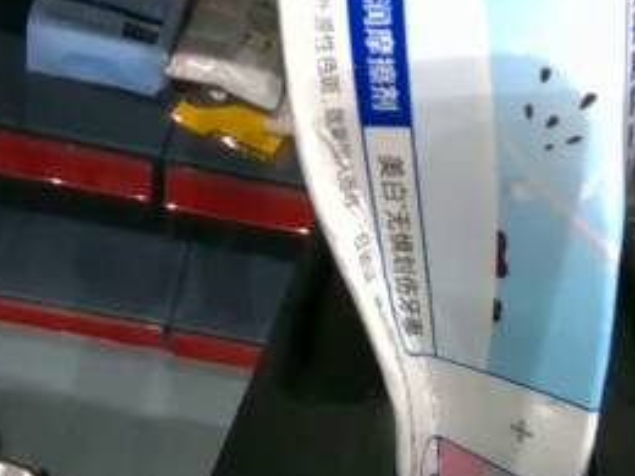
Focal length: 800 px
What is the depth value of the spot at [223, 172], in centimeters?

Roughly 74.1cm.

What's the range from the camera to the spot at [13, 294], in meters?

I'd say 1.092m.

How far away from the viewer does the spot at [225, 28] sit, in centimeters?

Maybe 74.2cm.

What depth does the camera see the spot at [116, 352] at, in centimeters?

It's roughly 117.7cm from the lens.

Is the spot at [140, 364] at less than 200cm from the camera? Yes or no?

yes

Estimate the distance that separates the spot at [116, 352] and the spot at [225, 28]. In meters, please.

About 0.595m apart.

